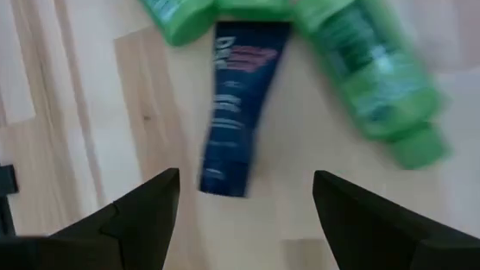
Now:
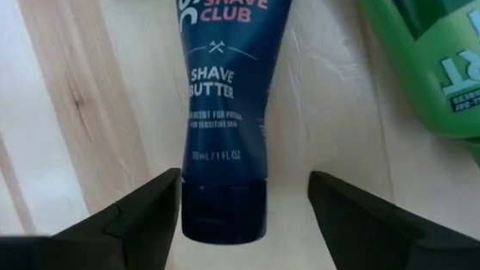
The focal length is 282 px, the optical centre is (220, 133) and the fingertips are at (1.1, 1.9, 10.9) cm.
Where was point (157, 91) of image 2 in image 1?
[197, 114]
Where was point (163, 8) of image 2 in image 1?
[203, 63]
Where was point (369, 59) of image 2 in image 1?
[329, 95]
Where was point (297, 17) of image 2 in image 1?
[285, 77]
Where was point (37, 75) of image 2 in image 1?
[122, 100]
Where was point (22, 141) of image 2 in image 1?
[107, 141]
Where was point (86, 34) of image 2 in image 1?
[155, 77]
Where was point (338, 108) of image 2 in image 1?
[312, 126]
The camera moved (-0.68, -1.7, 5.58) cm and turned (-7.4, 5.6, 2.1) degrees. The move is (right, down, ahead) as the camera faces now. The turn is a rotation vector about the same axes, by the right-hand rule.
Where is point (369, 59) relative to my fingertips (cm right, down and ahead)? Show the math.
Match in image 1: (329, 95)
Lens distortion: small
Without the rotation = (329, 95) rotated by (7.4, -5.6, -2.1) degrees = (299, 55)
Shift in x = 299 − 369 = -70 px
Pixels from centre = 299 − 220 = 79 px
Depth = (focal length × move right − pixels from centre × move ahead) ÷ shift = (282 × (-0.68) − 79 × 5.58) ÷ (-70) = (-191.76 − 440.82) ÷ (-70) = -632.58 ÷ (-70) = 9.0 cm
Right of the camera = (x − centre x) × depth ÷ focal length = (369 − 220) × 9.0 ÷ 282 = 4.8 cm
Down from the camera = (y − centre y) × depth ÷ focal length = (59 − 133) × 9.0 ÷ 282 = -2.4 cm
From the fingertips = (right, down, depth) − fingertips = (4.8, -2.4, 9.0) − (1.1, 1.9, 10.9) = (3.7, -4.3, -1.9) cm
Is that point where the fingertips would close? no
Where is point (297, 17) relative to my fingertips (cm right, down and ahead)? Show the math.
Match in image 1: (285, 77)
Lens distortion: small
Without the rotation = (285, 77) rotated by (7.4, -5.6, -2.1) degrees = (255, 37)
Shift in x = 255 − 297 = -42 px
Pixels from centre = 255 − 220 = 35 px
Depth = (focal length × move right − pixels from centre × move ahead) ÷ shift = (282 × (-0.68) − 35 × 5.58) ÷ (-42) = (-191.76 − 195.3) ÷ (-42) = -387.06 ÷ (-42) = 9.2 cm
Right of the camera = (x − centre x) × depth ÷ focal length = (297 − 220) × 9.2 ÷ 282 = 2.5 cm
Down from the camera = (y − centre y) × depth ÷ focal length = (17 − 133) × 9.2 ÷ 282 = -3.8 cm
From the fingertips = (right, down, depth) − fingertips = (2.5, -3.8, 9.2) − (1.1, 1.9, 10.9) = (1.4, -5.7, -1.7) cm
Is that point where the fingertips would close? no
